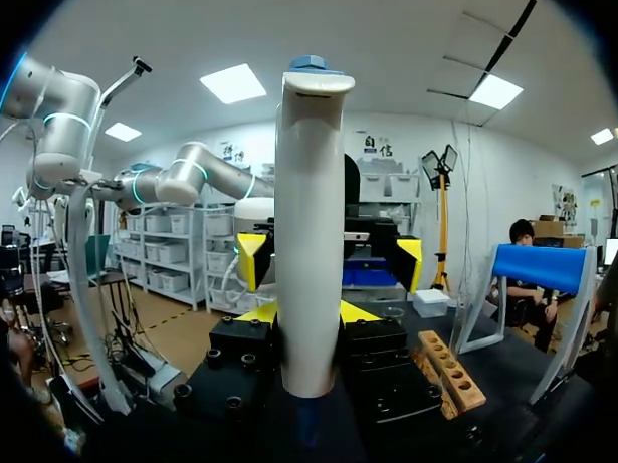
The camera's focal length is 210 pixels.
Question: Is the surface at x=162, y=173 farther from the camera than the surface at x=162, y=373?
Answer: No

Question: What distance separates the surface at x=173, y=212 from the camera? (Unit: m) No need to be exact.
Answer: 2.8

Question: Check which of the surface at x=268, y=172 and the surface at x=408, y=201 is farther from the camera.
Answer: surface at x=268, y=172

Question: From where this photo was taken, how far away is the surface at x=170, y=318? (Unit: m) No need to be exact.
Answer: 1.9

